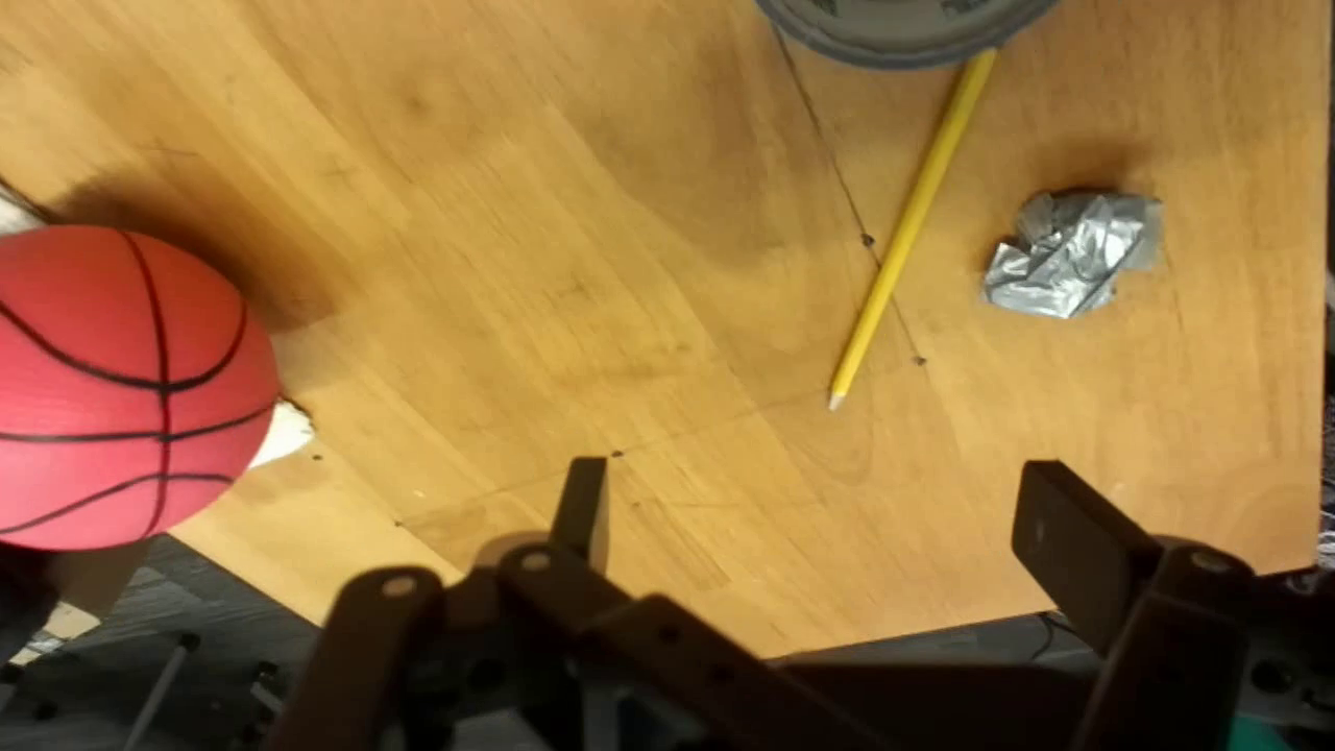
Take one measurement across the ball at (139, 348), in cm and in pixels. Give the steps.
Real span: about 11.1 cm
Edge pixels: (139, 235), (139, 538)
Apparent span = 538 - 235 = 303 px
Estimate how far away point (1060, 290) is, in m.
0.271
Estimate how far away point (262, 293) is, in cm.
33.1
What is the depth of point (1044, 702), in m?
0.090
